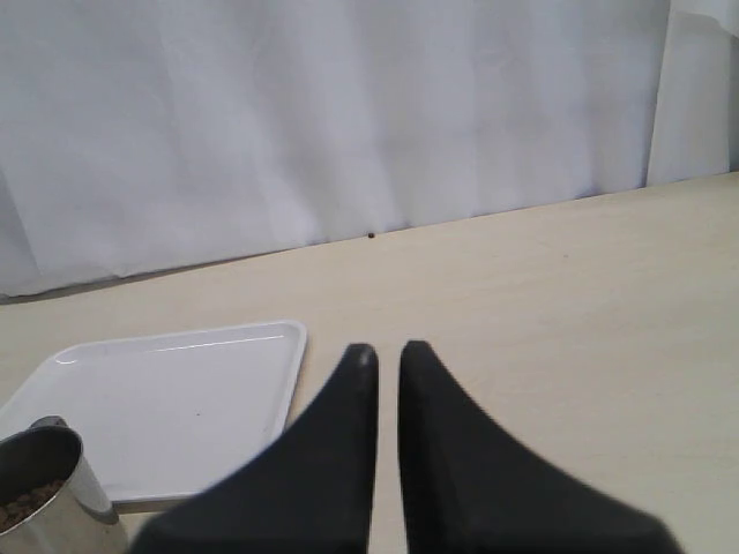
measured depth of pixel (698, 309): 47 cm
straight-line distance pixel (420, 164) to the tray @ (174, 394): 36 cm
the tray @ (174, 394) camera range: 48 cm
pixel (410, 224) distance from lens: 69 cm
pixel (410, 224) to pixel (617, 142) dist: 25 cm
closer: pixel (652, 263) or pixel (195, 275): Pixel (652, 263)
est. distance pixel (652, 263) to pixel (195, 275): 50 cm
